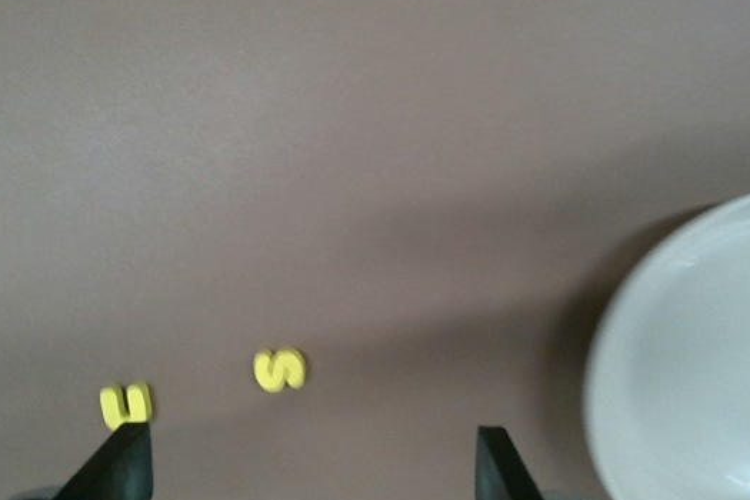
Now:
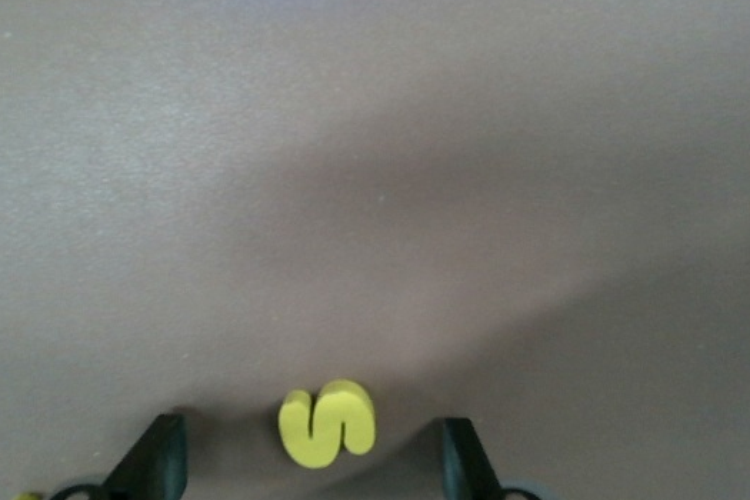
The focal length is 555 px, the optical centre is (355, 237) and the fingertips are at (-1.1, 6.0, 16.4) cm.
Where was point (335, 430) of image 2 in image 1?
[283, 374]
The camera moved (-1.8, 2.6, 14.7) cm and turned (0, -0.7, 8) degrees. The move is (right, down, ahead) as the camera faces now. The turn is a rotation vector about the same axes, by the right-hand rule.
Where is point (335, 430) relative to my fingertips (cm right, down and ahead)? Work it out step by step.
In image 1: (283, 374)
Lens distortion: small
Corrected for the turn = (283, 374) rotated by (0, 0.7, -8) degrees = (310, 382)
Disparity in y = 382 - 430 = -48 px
Pixels from centre = 382 - 237 = 145 px
Depth = (focal length · move down - pixels from centre · move ahead) / disparity = (555 · 2.6 - 145 · 14.7) / (-48) = (1443 - 2131.5) / (-48) = -688.5 / (-48) = 14.3 cm
Right of the camera = (x - centre x) · depth / focal length = (335 - 355) · 14.3 / 555 = -0.5 cm
Down from the camera = (y - centre y) · depth / focal length = (430 - 237) · 14.3 / 555 = 5.0 cm
From the fingertips = (right, down, depth) - fingertips = (-0.5, 5.0, 14.3) - (-1.1, 6.0, 16.4) = (0.6, -1.0, -2.1) cm
If I closed now, would that point be between the fingertips? maybe
